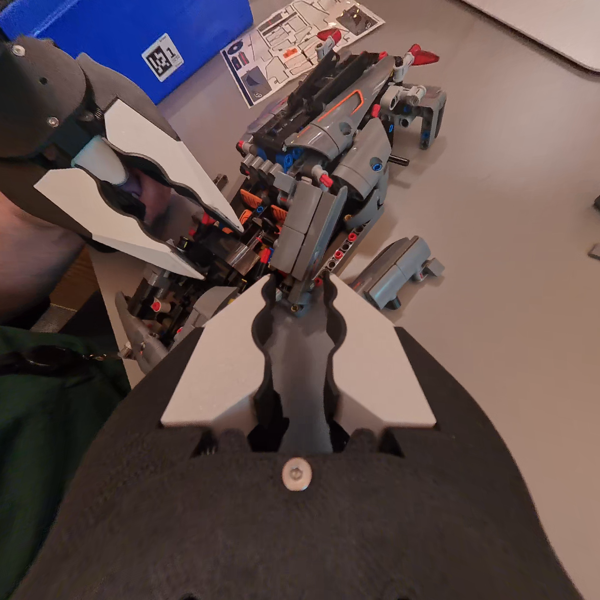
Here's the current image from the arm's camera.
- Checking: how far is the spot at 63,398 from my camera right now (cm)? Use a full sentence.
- From the lens, the spot at 63,398 is about 18.0 cm away.
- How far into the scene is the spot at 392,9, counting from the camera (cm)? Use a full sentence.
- The depth of the spot at 392,9 is 26.1 cm.
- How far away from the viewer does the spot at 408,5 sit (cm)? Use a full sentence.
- The z-distance from the camera to the spot at 408,5 is 25.5 cm.
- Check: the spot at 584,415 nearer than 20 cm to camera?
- Yes
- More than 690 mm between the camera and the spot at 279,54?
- No
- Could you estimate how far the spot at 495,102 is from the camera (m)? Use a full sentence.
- The range from the camera to the spot at 495,102 is 0.188 m.
